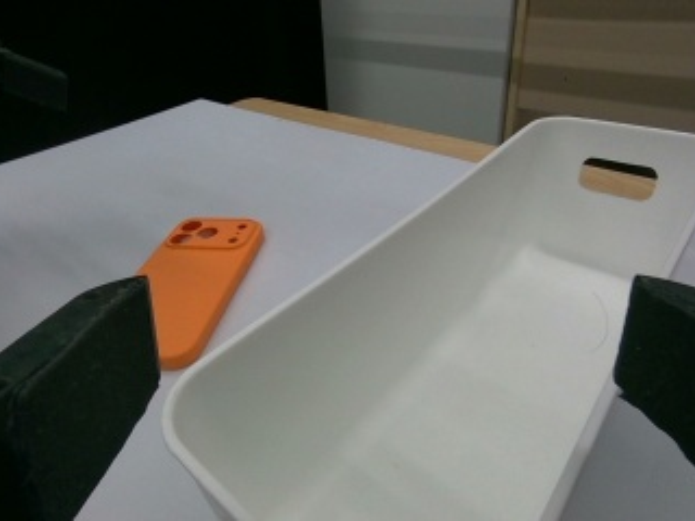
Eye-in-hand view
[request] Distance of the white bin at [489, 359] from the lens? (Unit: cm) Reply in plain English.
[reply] The white bin at [489, 359] lies at roughly 25.2 centimeters from the camera.
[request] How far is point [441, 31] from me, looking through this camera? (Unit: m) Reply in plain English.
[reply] The z-distance from the camera to point [441, 31] is 1.432 meters.
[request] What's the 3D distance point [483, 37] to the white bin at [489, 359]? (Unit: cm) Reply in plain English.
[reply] Measured in 3D, the distance from point [483, 37] to the white bin at [489, 359] is 135.9 centimeters.
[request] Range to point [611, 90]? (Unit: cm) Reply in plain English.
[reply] In this image, the depth of point [611, 90] is roughly 125.4 centimeters.
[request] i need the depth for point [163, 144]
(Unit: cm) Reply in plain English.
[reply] From the lens, point [163, 144] is about 58.3 centimeters away.
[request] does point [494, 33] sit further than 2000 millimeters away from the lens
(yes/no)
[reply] no
